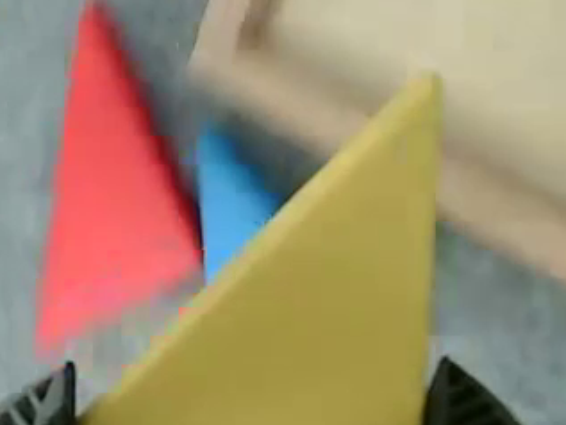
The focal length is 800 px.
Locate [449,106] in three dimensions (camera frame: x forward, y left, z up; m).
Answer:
(0.174, -0.033, 0.021)

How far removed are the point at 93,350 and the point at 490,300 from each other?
11.5 cm

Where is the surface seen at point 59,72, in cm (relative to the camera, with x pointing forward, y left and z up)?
(22.2, 6.2, 3.9)

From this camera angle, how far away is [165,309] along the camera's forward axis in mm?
216

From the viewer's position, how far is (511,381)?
176mm

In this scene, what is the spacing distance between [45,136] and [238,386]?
14.3 cm

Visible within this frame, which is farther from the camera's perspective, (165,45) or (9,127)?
(9,127)

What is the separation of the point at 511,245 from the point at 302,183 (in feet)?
0.163

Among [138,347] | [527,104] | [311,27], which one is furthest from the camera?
[138,347]

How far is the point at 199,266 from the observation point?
20.0cm

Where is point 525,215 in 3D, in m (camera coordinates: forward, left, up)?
(0.166, -0.047, -0.001)

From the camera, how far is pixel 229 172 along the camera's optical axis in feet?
0.620

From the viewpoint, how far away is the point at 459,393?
0.381 feet

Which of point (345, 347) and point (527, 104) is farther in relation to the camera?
point (527, 104)

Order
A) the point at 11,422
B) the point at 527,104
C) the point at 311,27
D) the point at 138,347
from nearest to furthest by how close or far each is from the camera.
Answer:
the point at 11,422 < the point at 527,104 < the point at 311,27 < the point at 138,347

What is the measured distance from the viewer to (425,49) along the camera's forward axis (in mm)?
174

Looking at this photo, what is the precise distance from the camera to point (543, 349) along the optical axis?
173mm

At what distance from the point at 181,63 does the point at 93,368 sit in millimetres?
93

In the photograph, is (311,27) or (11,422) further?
(311,27)

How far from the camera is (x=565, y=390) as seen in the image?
17.2 centimetres

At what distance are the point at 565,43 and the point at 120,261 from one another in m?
0.115

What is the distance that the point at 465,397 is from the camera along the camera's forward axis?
116 millimetres

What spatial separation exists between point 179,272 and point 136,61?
56mm
